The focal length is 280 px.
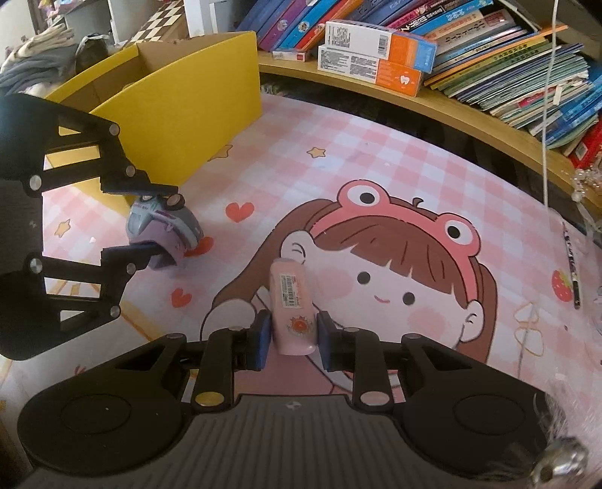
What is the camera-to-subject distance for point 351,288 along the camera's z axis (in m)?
0.194

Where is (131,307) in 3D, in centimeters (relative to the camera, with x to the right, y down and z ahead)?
(-12.2, 4.3, 18.6)

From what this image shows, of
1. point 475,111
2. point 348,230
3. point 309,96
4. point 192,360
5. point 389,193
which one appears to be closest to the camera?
point 192,360

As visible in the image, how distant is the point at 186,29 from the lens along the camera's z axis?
14.68 inches

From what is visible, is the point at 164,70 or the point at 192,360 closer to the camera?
the point at 192,360

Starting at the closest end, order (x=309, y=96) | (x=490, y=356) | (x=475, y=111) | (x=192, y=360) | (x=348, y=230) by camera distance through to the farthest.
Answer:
(x=192, y=360), (x=490, y=356), (x=348, y=230), (x=475, y=111), (x=309, y=96)

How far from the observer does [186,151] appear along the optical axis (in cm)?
24.5

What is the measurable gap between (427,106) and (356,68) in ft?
0.346

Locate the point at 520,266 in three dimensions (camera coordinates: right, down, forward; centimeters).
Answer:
(21.4, 1.5, 19.9)

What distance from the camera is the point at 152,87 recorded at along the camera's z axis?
17.3 centimetres

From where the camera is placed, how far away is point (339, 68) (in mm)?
321

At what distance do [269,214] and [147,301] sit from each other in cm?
12.2

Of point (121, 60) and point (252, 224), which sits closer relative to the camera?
point (252, 224)

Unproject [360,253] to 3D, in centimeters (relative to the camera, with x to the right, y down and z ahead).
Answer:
(5.2, 0.2, 21.1)

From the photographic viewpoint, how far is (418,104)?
0.954 feet

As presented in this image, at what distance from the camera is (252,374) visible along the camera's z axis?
162mm

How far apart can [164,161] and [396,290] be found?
0.726ft

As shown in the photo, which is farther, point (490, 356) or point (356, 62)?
point (356, 62)

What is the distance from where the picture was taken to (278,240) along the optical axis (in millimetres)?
219

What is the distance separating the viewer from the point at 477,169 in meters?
0.276

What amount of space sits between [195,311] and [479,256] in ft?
0.773

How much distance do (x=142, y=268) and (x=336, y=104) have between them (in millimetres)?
406

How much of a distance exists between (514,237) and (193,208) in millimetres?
317
